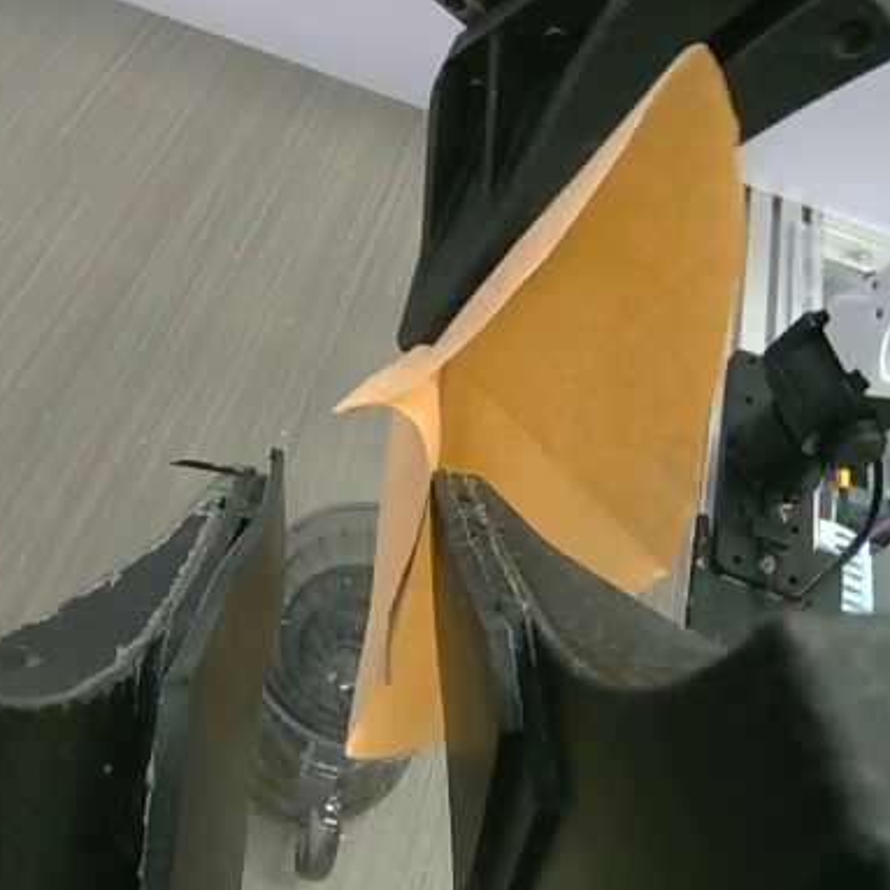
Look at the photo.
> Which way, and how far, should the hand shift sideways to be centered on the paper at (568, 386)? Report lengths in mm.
36 mm right, approximately.
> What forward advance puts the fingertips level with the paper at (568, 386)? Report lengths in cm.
The paper at (568, 386) is 1.5 cm ahead.
